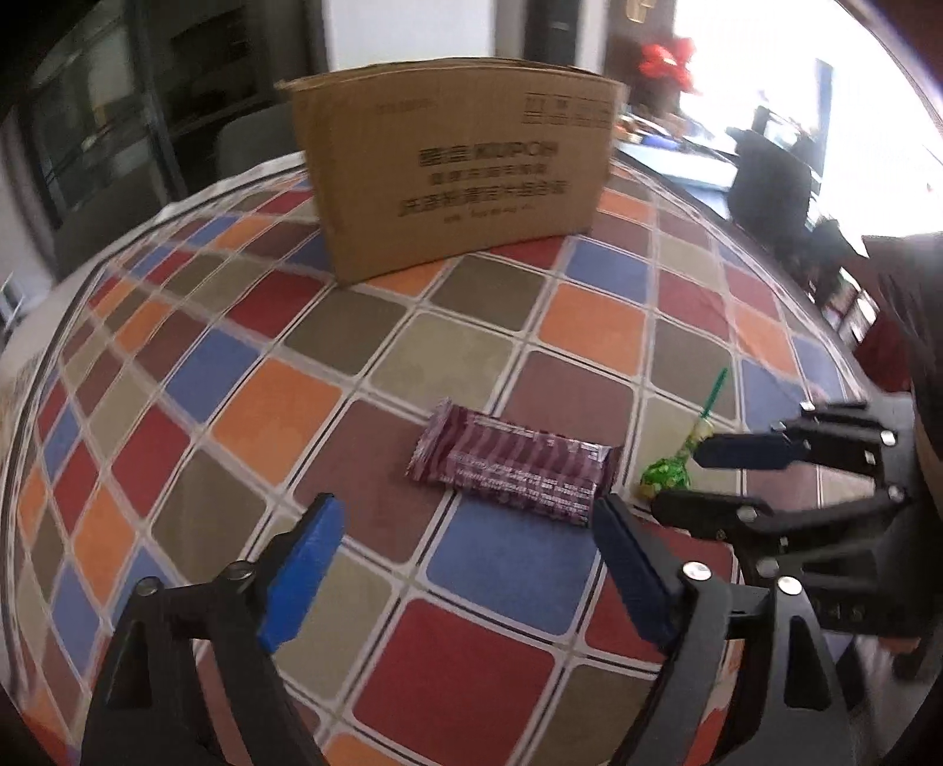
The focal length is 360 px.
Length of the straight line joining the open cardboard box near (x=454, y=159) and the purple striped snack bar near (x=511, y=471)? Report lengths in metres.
0.189 m
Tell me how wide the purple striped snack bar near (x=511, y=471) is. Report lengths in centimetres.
3.7 cm
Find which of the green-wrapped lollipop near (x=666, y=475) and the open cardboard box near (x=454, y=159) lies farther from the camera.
the open cardboard box
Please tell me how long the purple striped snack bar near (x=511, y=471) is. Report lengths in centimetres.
8.9 cm
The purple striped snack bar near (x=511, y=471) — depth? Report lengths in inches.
6.3 in
